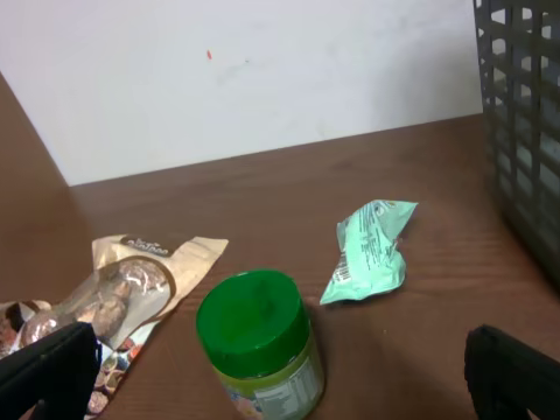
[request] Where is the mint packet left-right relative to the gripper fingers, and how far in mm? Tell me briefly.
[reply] Looks like 69 mm to the right.
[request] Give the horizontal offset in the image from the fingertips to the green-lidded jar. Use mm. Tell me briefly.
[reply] Close to 13 mm to the left.
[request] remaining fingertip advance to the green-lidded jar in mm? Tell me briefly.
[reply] 89 mm.
